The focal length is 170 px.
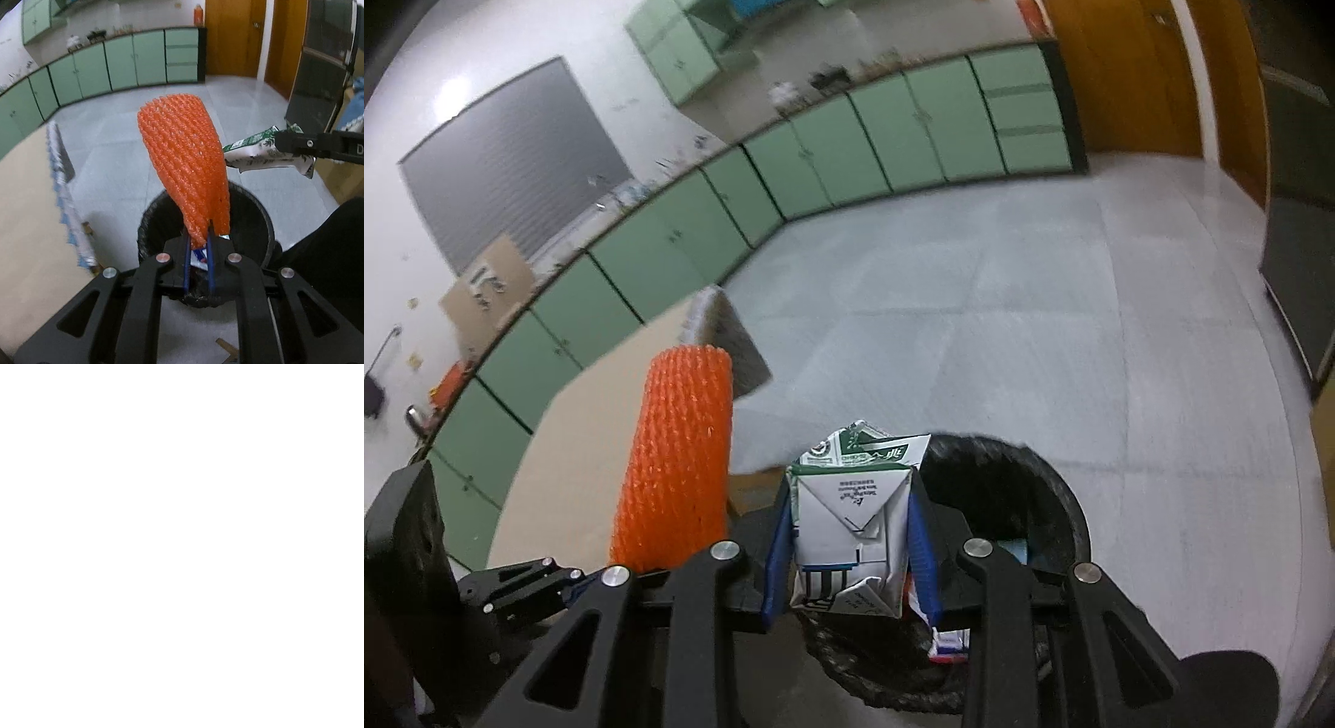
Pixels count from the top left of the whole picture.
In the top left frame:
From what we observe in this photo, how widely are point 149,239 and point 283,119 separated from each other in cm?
156.4

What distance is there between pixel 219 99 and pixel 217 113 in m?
0.359

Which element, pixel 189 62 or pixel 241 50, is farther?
pixel 241 50

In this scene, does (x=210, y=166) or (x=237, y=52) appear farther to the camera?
(x=237, y=52)

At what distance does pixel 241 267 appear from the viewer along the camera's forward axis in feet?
0.229

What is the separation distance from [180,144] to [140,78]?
2181 mm

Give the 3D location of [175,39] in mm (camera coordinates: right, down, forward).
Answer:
(-128, -1614, 1461)

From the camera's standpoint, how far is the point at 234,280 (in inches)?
2.63

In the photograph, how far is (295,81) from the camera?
95.5 centimetres

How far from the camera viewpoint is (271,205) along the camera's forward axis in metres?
0.772

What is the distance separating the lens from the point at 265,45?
174.1 centimetres

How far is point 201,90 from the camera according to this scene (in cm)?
181.1

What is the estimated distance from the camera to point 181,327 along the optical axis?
0.452m

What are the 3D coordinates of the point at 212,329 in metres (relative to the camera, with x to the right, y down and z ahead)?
(0.093, 0.524, 0.439)

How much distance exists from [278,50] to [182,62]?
5.029ft

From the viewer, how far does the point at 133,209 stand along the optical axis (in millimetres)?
800

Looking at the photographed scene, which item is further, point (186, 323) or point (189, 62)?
point (189, 62)

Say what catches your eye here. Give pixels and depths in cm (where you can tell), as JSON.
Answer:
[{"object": "wooden door", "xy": [234, 36]}, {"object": "orange foam net sleeve", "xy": [186, 162]}, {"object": "black trash bin", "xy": [256, 213], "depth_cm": 44.8}, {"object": "carton", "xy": [256, 151]}]
